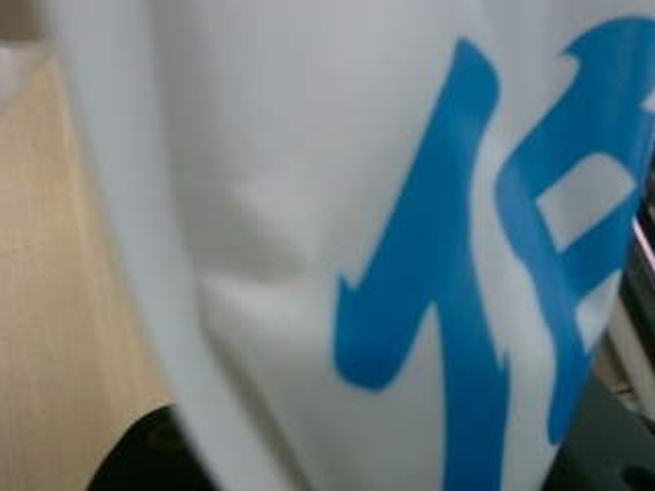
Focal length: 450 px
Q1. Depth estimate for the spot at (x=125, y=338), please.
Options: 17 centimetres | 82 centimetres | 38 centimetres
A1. 17 centimetres

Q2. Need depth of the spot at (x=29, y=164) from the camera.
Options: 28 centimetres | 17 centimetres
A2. 17 centimetres

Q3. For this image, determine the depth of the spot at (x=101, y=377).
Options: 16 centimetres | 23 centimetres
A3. 16 centimetres

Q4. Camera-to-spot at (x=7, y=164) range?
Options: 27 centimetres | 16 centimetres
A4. 16 centimetres

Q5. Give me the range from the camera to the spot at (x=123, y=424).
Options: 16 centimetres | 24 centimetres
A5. 16 centimetres

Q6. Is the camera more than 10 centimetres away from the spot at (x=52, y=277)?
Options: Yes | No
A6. Yes

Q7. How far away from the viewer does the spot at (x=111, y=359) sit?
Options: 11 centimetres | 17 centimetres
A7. 17 centimetres

